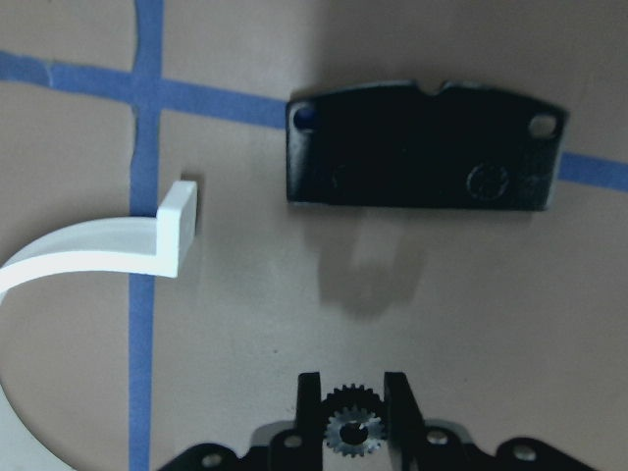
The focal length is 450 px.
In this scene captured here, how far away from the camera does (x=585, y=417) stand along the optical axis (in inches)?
8.01

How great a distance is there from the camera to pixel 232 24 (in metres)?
0.137

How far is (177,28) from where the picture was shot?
0.138 meters

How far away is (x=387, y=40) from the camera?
139 mm

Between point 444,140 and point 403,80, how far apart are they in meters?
0.023

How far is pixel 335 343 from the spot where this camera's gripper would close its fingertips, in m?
0.030

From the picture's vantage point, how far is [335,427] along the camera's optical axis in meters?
0.148

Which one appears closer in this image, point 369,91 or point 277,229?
point 369,91

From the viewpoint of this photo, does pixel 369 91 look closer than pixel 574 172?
Yes

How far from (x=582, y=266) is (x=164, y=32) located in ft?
0.548

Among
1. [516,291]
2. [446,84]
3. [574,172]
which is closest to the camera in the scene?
[446,84]

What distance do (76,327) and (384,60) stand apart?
6.13 inches

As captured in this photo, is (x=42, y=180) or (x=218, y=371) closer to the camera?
(x=42, y=180)

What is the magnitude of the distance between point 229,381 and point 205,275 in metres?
0.052

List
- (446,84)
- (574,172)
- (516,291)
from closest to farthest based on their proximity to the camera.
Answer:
(446,84), (574,172), (516,291)

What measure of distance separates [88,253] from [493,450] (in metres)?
0.193

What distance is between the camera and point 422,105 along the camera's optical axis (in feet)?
0.446

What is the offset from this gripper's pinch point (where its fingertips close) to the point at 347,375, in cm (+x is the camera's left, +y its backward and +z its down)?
(-0.1, -3.3, 0.1)

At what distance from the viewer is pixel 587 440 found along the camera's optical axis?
20.9 centimetres

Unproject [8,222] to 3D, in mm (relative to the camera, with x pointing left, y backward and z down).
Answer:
(112, -165, -5)

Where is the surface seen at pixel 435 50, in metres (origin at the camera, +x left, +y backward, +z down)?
(-0.036, -0.140, -0.057)

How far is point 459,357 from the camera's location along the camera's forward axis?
7.45 inches

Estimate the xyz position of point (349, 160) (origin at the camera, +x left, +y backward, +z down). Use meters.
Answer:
(-0.010, -0.144, -0.024)

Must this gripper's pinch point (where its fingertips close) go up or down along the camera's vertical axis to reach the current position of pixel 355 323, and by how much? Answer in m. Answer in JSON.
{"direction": "up", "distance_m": 0.023}

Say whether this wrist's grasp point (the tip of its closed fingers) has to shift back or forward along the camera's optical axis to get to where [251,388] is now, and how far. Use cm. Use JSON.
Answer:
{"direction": "forward", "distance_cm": 3.6}

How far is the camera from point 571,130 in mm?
150

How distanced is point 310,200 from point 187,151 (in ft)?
0.148
